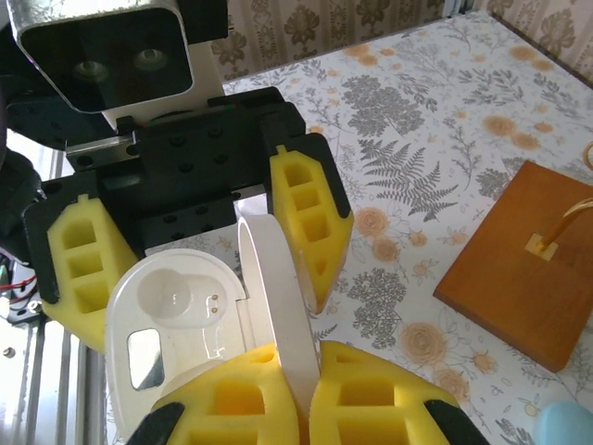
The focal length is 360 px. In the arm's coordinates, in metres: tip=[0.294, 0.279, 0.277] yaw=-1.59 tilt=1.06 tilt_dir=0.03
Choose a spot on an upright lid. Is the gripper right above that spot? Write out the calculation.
Upright lid: at (273, 297)
Spot straight below the gripper: (303, 360)
Offset right in the image ≈ -0.004 m
Offset up in the image ≈ 0.006 m
Image right, in the arm's axes = (cos(yaw), sin(yaw)) = (cos(-1.59), sin(-1.59)) = (-0.019, -1.000)
Image up, in the arm's axes = (-sin(yaw), cos(yaw)) = (1.000, -0.019)
Move = offset right × image right + offset up × image up = -0.004 × (-0.019, -1.000) + 0.006 × (1.000, -0.019) = (0.006, 0.004) m
New position = tip + move = (0.294, 0.279) + (0.006, 0.004) = (0.300, 0.283) m
Distance to move = √(0.006² + 0.004²) = 0.007 m
Lined up (within 0.02 m)? 0.007 < 0.02, so yes
